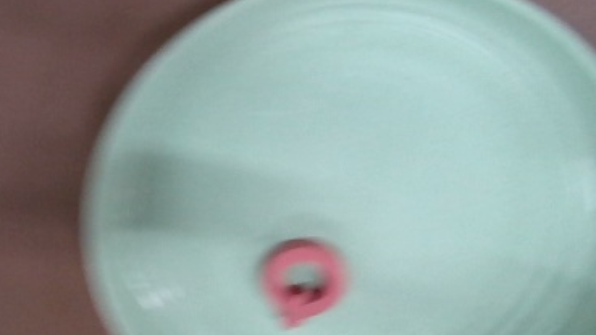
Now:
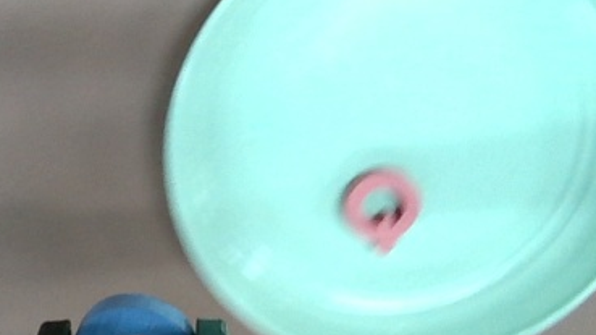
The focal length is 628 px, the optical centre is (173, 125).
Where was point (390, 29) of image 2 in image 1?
[383, 106]
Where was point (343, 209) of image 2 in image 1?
[263, 268]
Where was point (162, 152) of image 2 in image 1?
[101, 141]
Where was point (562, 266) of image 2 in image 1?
out of view
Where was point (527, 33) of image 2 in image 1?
[519, 163]
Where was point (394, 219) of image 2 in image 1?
[311, 298]
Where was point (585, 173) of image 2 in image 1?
[518, 324]
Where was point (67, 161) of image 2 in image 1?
out of view
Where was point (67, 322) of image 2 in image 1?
on the gripper
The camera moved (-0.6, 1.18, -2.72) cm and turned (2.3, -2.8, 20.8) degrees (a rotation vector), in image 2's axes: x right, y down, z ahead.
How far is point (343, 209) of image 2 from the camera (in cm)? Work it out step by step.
Match in image 1: (263, 268)
Lens distortion: small
Without the rotation = (263, 268) rotated by (-2.3, 2.8, -20.8) degrees = (345, 248)
Disparity in y = 248 - 209 = 39 px
Pixels from centre = 248 - 125 = 123 px
Depth = (focal length × move down - pixels from centre × move ahead) / disparity = (628 × 1.18 - 123 × (-2.72)) / 39 = (741.04 - (-334.56)) / 39 = 1075.6 / 39 = 27.6 cm
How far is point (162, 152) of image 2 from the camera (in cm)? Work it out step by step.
Match in image 1: (101, 141)
Lens distortion: small
Without the rotation = (101, 141) rotated by (-2.3, 2.8, -20.8) degrees = (146, 185)
Disparity in y = 185 - 152 = 33 px
Pixels from centre = 185 - 125 = 60 px
Depth = (focal length × move down - pixels from centre × move ahead) / disparity = (628 × 1.18 - 60 × (-2.72)) / 33 = (741.04 - (-163.2)) / 33 = 904.24 / 33 = 27.4 cm
